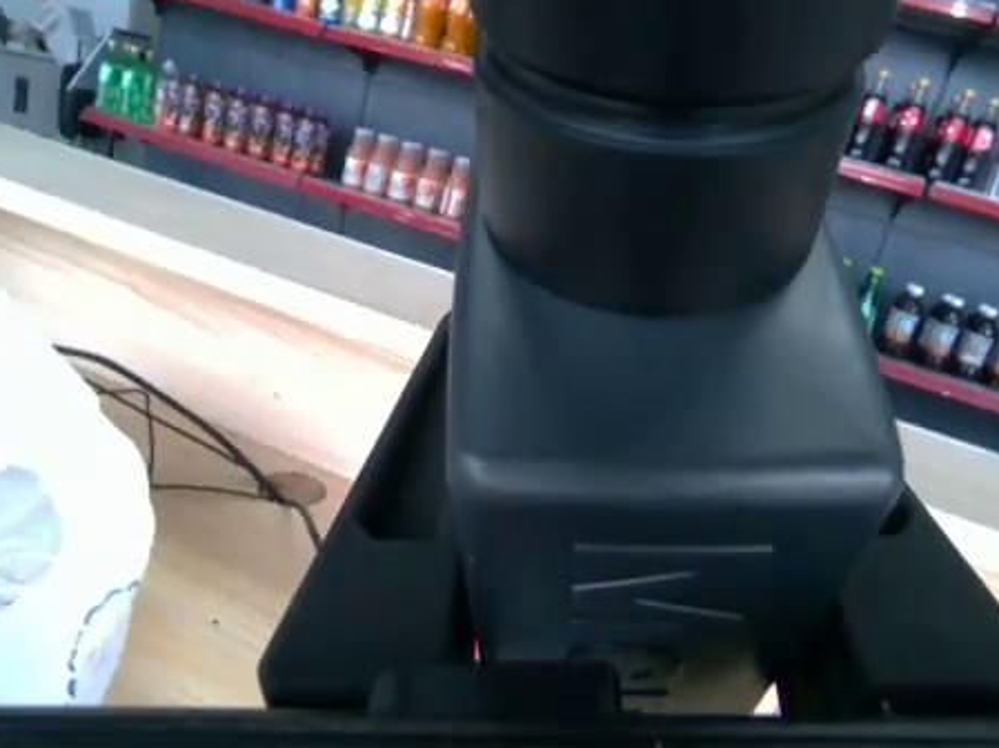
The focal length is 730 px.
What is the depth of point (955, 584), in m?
0.077
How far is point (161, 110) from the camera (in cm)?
179.6
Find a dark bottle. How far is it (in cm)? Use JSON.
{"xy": [906, 116], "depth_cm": 155.9}
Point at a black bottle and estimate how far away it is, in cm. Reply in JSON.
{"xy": [975, 337], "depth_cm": 154.6}
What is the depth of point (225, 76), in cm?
195.5
